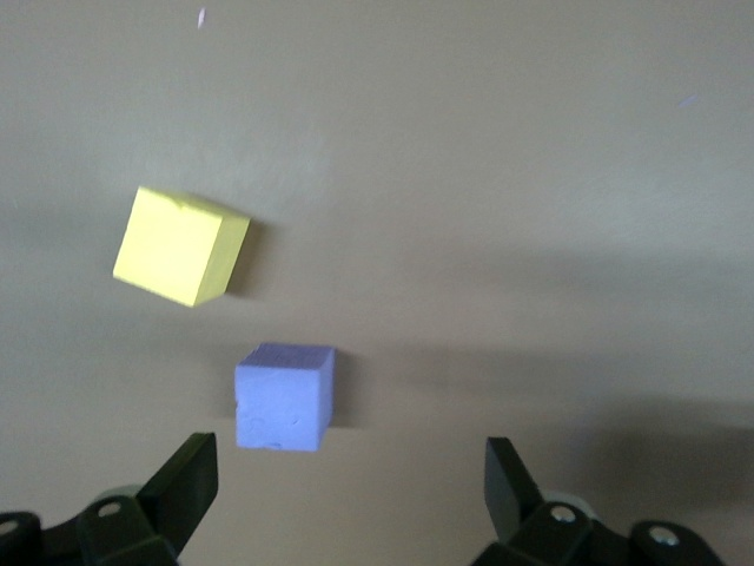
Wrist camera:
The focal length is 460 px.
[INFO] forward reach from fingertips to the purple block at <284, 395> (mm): 151
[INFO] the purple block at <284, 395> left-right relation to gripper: left
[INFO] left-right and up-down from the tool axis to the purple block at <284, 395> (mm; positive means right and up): -57, -26
